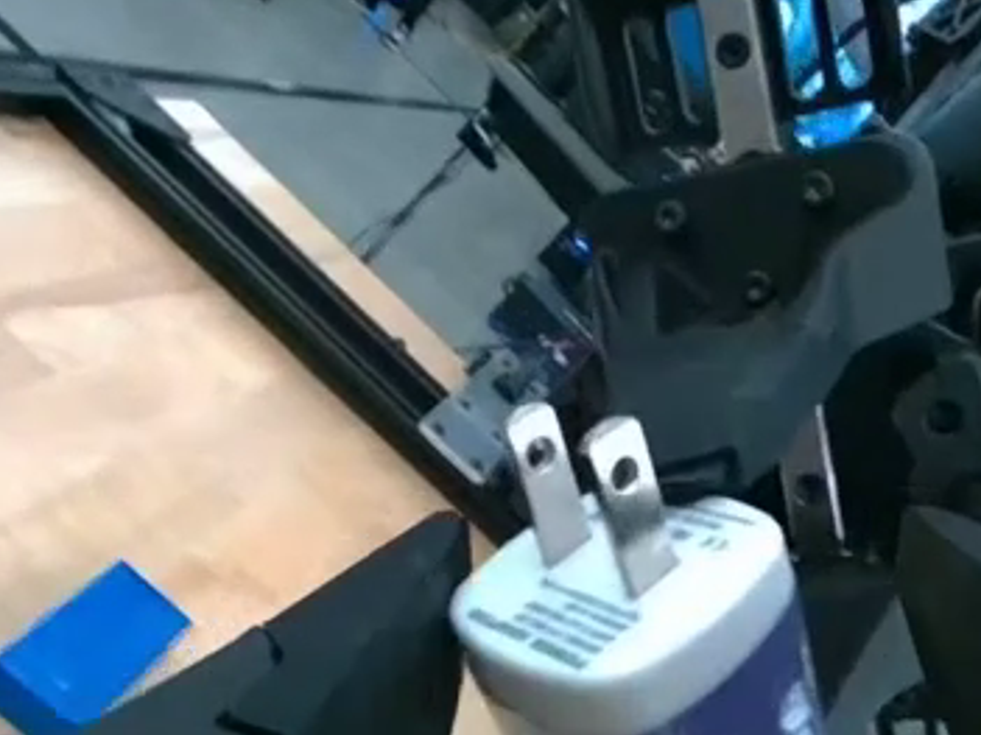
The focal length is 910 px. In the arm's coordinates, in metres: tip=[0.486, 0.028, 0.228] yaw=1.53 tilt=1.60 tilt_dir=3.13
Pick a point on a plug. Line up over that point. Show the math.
Plug: pixel (635, 638)
Going straight down, the gripper lands at: (683, 539)
Offset right in the picture ≈ -0.008 m
Offset up in the picture ≈ -0.028 m
Picture right, in the arm's axes = (cos(yaw), sin(yaw)) = (cos(1.53), sin(1.53)) = (0.041, 0.999)
Picture up, in the arm's axes = (-sin(yaw), cos(yaw)) = (-0.999, 0.041)
Move = offset right × picture right + offset up × picture up = -0.008 × (0.041, 0.999) + (-0.028) × (-0.999, 0.041) = (0.028, -0.009) m
Target = tip + move = (0.486, 0.028) + (0.028, -0.009) = (0.514, 0.019) m
Distance to move = √(0.028² + (-0.009)²) = 0.029 m
Lined up before the move (within 0.02 m)? 0.029 ≥ 0.02, so no
